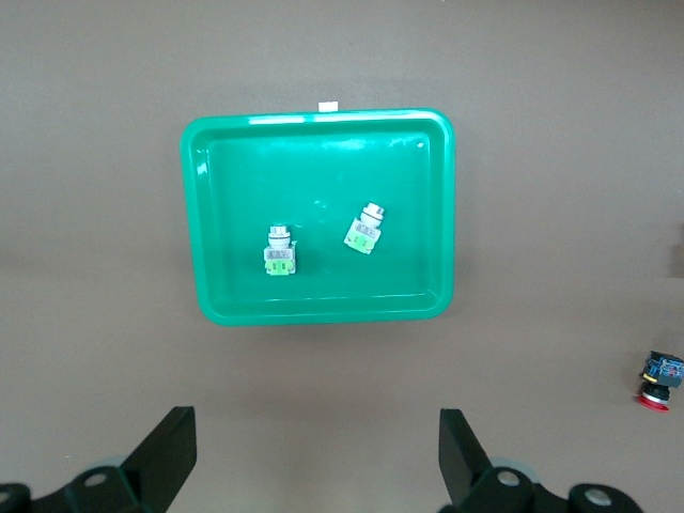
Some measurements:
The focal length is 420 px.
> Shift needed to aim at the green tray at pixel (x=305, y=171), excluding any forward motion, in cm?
4.2 centimeters to the left; 14.4 centimeters up
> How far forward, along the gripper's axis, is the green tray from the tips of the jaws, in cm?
38.0 centimeters
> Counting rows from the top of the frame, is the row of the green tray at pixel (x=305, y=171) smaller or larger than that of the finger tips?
smaller
